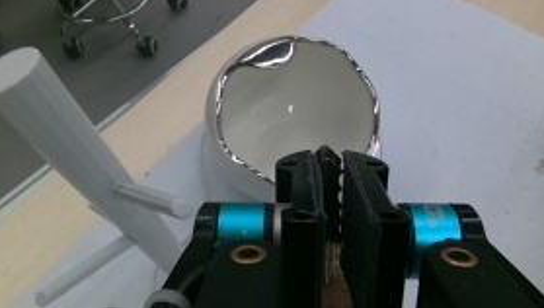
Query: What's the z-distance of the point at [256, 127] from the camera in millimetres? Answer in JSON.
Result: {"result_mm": 376}
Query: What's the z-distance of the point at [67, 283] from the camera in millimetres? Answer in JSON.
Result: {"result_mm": 190}
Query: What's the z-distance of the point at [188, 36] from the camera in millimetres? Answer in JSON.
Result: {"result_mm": 1383}
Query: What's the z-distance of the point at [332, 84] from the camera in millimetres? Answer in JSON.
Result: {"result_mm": 353}
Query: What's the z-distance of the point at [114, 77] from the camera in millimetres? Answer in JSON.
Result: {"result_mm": 1301}
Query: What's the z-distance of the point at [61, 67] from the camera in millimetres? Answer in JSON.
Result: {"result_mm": 1320}
